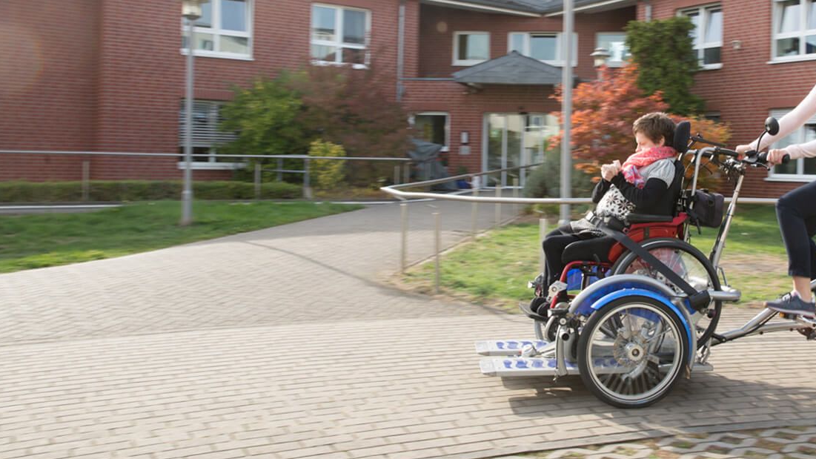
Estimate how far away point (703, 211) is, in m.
5.652
